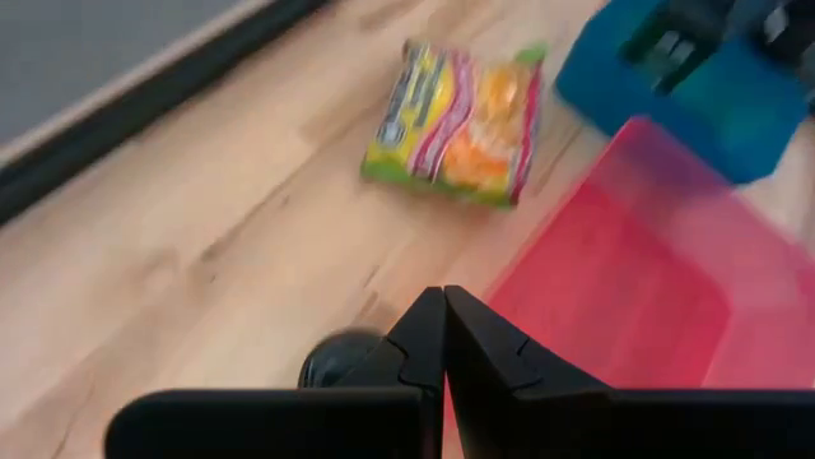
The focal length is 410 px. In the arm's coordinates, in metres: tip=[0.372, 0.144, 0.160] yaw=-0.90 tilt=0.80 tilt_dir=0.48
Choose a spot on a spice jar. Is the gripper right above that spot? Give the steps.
Spice jar: pixel (340, 361)
Spot straight below the gripper: (376, 376)
Offset right in the picture: about -0.026 m
Offset up in the picture: about -0.005 m (as if seen from straight overhead; perspective puts the point's pixel above the landing spot)
Picture right, in the arm's axes = (cos(yaw), sin(yaw)) = (cos(-0.90), sin(-0.90)) = (0.622, -0.783)
Picture up, in the arm's axes = (-sin(yaw), cos(yaw)) = (0.783, 0.622)
Move = offset right * picture right + offset up * picture up = -0.026 * (0.622, -0.783) + (-0.005) * (0.783, 0.622) = (-0.020, 0.017) m
Target = tip + move = (0.372, 0.144) + (-0.020, 0.017) = (0.352, 0.161) m
Distance to move = sqrt((-0.020)^2 + 0.017^2) = 0.026 m
Lined up (within 0.02 m)? 0.026 >= 0.02, so no
